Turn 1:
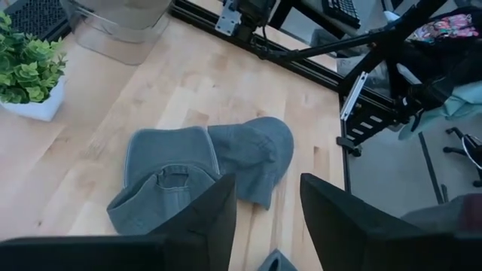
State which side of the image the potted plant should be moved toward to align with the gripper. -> right
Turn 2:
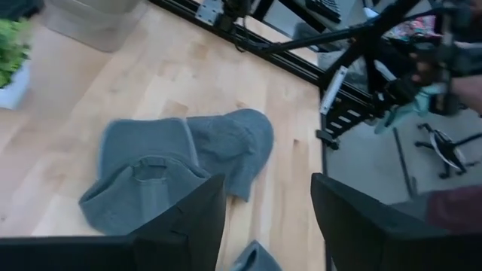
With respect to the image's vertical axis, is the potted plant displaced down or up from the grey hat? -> up
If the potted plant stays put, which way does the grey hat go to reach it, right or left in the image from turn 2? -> left
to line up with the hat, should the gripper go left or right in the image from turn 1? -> left
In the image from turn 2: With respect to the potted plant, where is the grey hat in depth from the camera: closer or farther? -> farther
